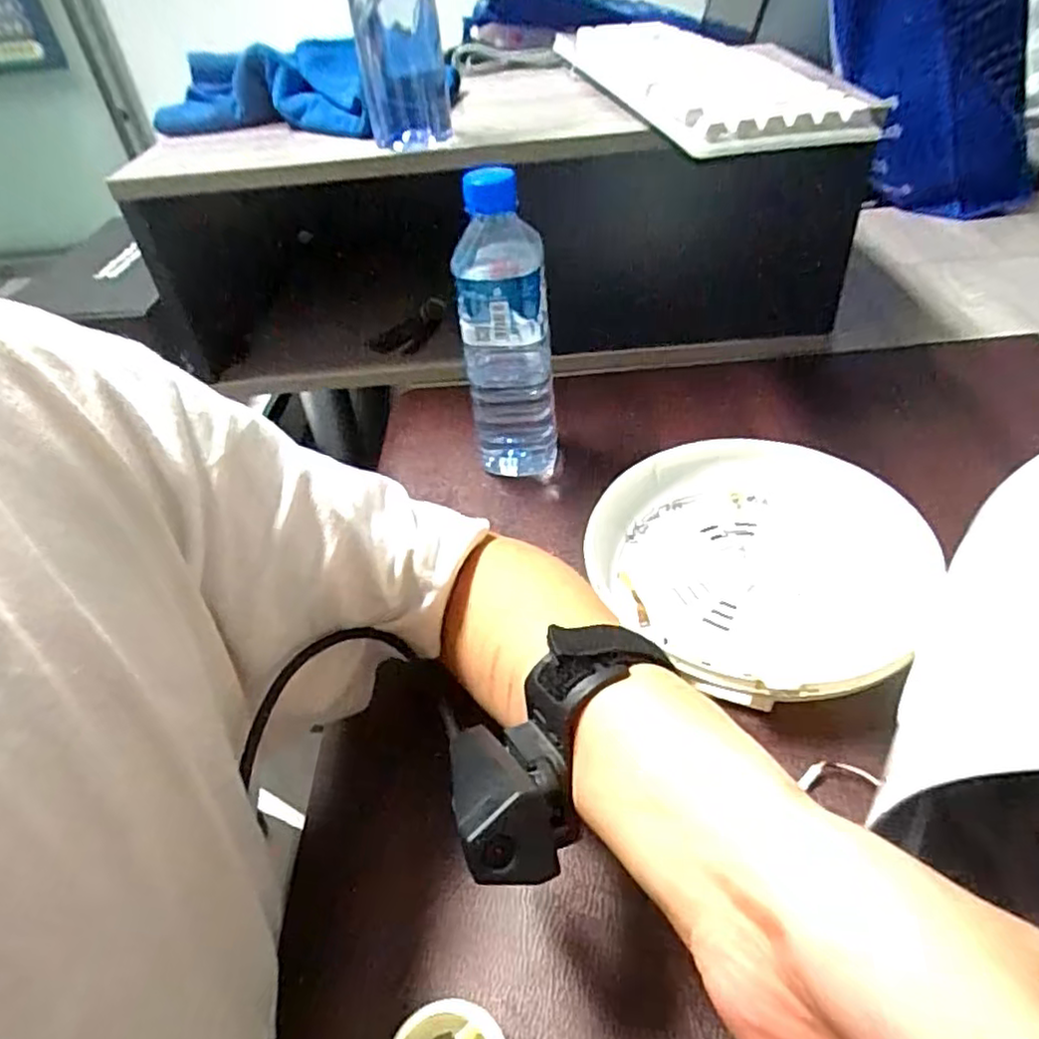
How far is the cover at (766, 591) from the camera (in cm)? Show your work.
Edge pixels: (583, 566), (946, 566)
Physical span ≈ 22.4 cm
Apparent span = 946 - 583 = 363 px
Focal length ≈ 680 px
Depth = focal length × physical span / apparent span = 680 × 22.4 / 363 = 42.0 cm
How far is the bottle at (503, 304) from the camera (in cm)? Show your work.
Edge pixels: (491, 166), (513, 478)
Physical span ≈ 21.9 cm
Apparent span = √((513 - 491)² + (478 - 166)²) = 313 px
Depth = focal length × physical span / apparent span = 680 × 21.9 / 313 = 47.6 cm
